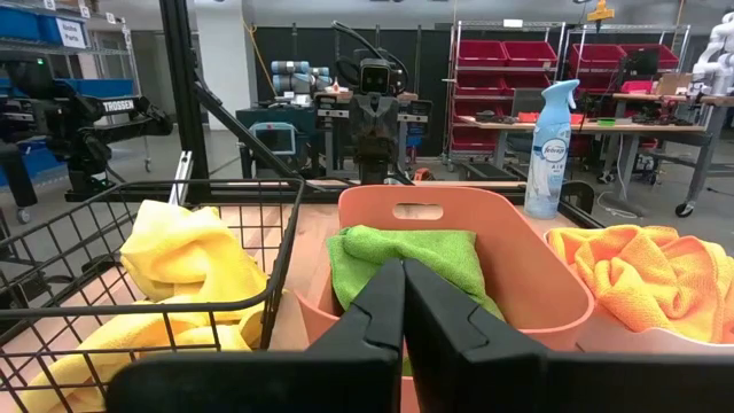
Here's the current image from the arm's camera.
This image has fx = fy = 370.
Q: What's the depth to the surface at (452,270)?
A: That's 0.349 m.
Q: What's the depth to the surface at (440,349)?
A: That's 0.069 m.
Q: What's the depth to the surface at (415,109)?
A: That's 0.588 m.
